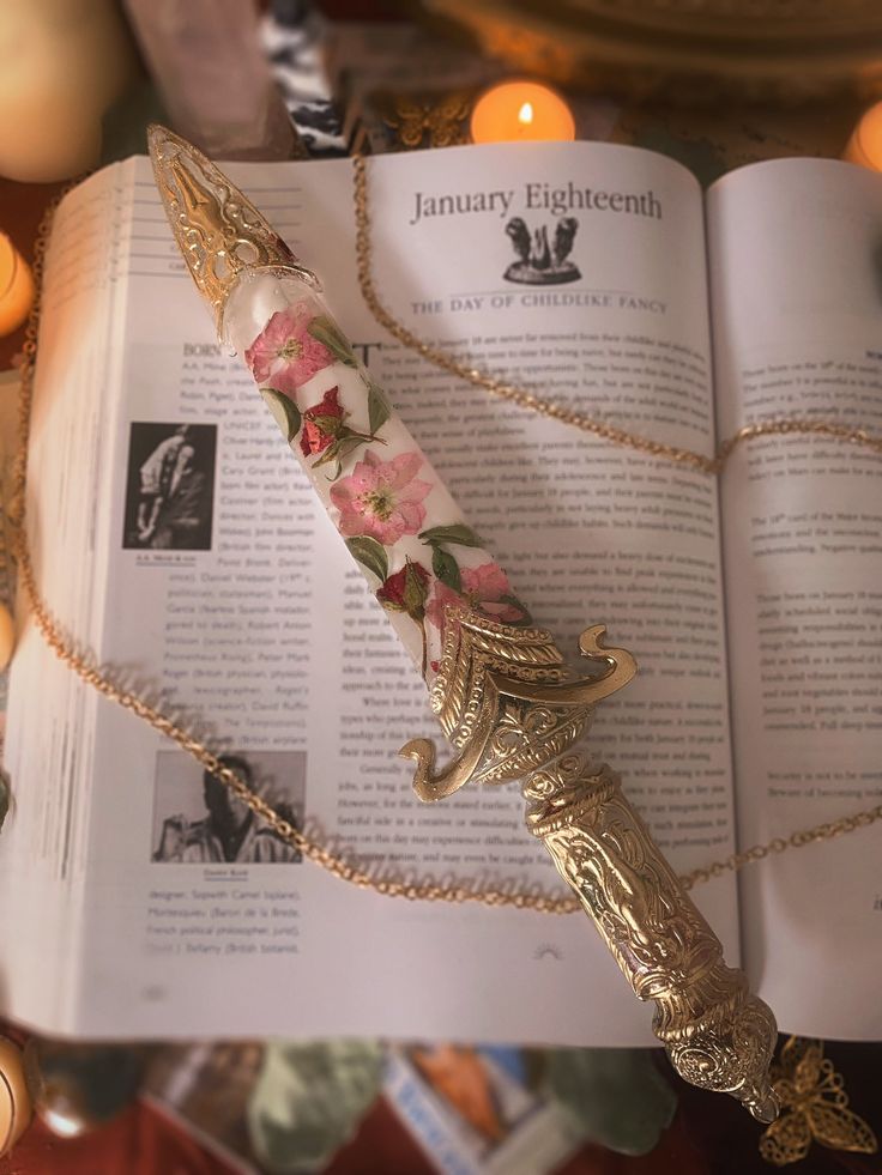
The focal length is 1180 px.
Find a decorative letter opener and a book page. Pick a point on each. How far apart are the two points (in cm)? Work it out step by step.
Decorative letter opener: pixel (465, 629), depth ≈ 34.3 cm
Book page: pixel (342, 661), depth ≈ 39.1 cm
Difference in the image plane ≈ 4.2 cm
Depth difference = 39.1 − 34.3 = 4.8 cm
Straight-line distance = √(difference in the image plane² + depth difference²) = √(4.2² + 4.8²) = 6.4 cm
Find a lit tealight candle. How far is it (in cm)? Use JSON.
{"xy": [521, 114], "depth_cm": 41.9}
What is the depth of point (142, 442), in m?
0.40
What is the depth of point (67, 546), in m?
0.40
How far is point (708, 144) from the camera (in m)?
0.44
